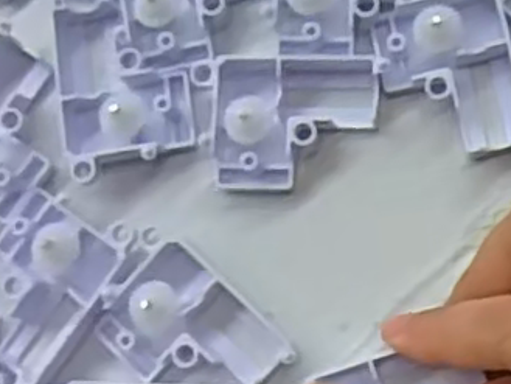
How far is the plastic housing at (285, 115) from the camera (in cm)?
26.5
